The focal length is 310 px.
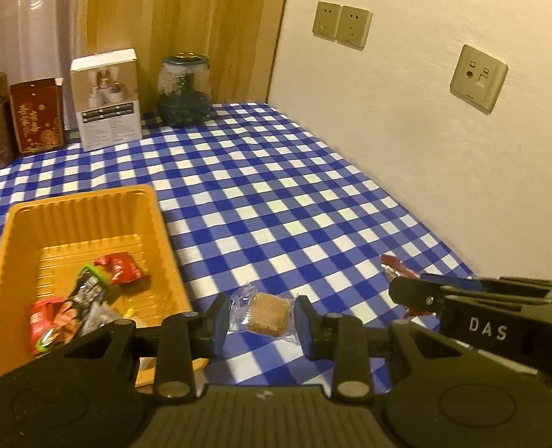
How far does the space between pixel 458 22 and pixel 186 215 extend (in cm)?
54.2

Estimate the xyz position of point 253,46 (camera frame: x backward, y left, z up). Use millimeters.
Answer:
(-722, 55, 476)

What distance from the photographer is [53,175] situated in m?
0.46

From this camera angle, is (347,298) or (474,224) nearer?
(347,298)

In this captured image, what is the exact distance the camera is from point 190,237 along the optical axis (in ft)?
1.34

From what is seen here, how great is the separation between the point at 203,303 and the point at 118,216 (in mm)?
172

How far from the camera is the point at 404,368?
0.07 metres

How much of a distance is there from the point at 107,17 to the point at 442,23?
2.164ft

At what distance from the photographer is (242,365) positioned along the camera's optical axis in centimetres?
28.6

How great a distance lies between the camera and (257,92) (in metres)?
0.83

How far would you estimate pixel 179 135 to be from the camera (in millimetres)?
625

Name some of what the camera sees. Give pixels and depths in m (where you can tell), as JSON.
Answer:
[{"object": "clear-wrapped biscuit", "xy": [268, 314]}, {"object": "orange tray", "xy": [26, 222], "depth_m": 0.304}]

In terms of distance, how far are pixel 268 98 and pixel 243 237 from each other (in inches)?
23.08

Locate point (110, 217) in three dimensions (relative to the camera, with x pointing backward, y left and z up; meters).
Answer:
(-0.372, 0.223, 0.009)

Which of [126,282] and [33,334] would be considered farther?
[126,282]

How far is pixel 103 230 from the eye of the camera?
37.3cm

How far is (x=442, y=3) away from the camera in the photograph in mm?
357

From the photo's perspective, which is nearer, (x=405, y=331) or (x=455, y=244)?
(x=405, y=331)
